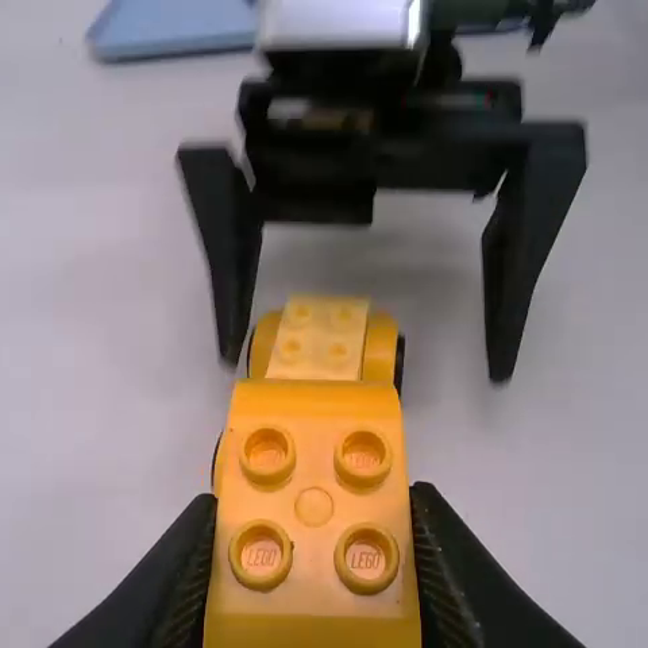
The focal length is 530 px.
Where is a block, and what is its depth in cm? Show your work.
Pixel: (316, 505)
Opposite edges: (218, 513), (409, 513)
Apparent size = 409 - 218 = 191 px
Physical size ≈ 3.1 cm
Distance from the camera = focal length × physical size / apparent size = 530 × 3.1 / 191 = 8.6 cm
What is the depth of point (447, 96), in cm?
18.0
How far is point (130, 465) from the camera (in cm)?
21.0
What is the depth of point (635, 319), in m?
0.23
